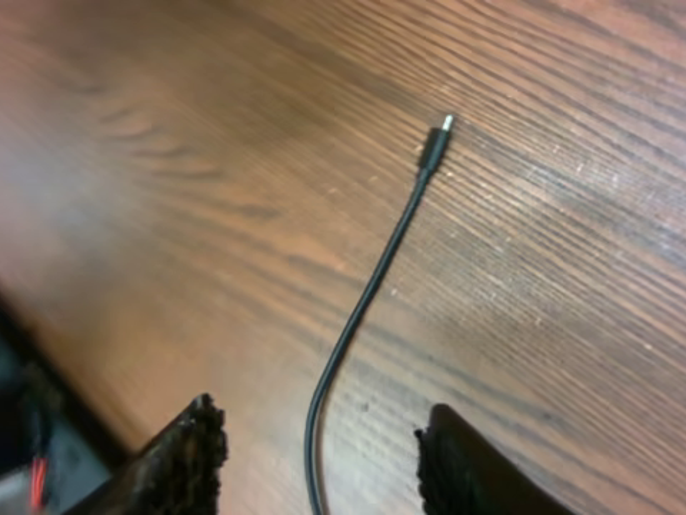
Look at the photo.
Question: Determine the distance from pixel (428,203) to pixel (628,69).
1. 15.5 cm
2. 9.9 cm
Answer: 2. 9.9 cm

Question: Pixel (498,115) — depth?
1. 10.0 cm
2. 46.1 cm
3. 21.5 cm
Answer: 3. 21.5 cm

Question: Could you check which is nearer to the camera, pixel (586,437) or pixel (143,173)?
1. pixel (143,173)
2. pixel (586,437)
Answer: 2. pixel (586,437)

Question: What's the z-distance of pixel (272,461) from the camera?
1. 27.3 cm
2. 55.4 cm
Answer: 1. 27.3 cm

